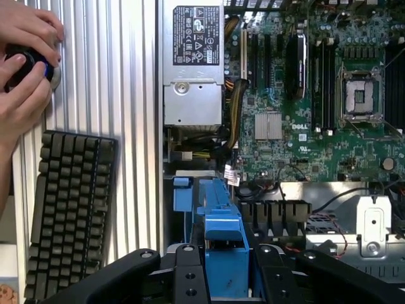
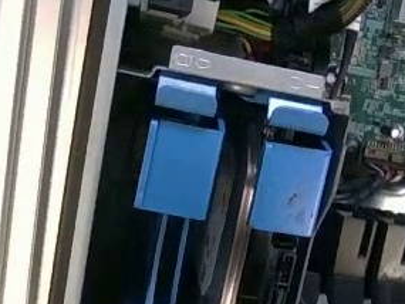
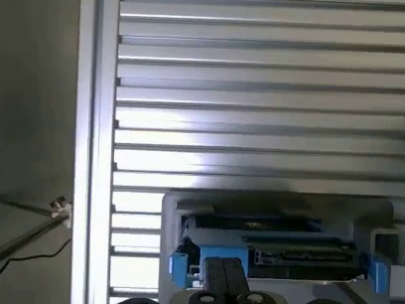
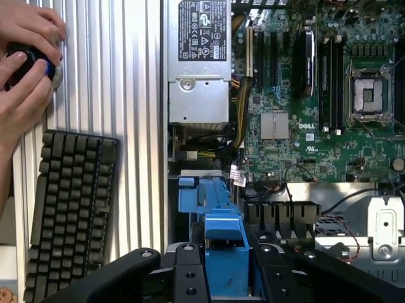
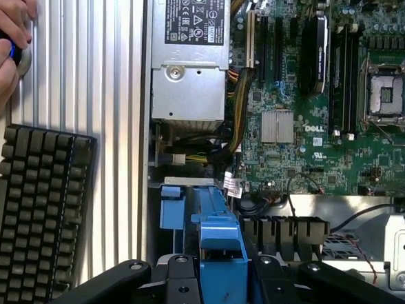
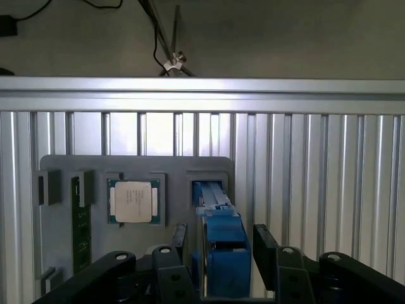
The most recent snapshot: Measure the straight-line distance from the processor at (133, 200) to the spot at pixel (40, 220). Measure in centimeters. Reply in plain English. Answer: approx 11.4 cm
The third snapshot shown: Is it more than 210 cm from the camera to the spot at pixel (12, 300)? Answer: No.
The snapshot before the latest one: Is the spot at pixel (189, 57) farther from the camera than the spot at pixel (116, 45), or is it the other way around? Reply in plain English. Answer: The spot at pixel (116, 45) is further away.
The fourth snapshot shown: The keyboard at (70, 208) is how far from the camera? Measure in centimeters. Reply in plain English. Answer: I'd say 40.2 cm.
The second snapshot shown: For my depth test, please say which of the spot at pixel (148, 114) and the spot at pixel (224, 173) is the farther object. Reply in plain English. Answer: It's the spot at pixel (224, 173).
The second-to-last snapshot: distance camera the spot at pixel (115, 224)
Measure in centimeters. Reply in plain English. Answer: Roughly 40.6 cm.
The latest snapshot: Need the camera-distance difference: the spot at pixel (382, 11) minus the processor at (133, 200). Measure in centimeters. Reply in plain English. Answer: Close to 83.1 cm.
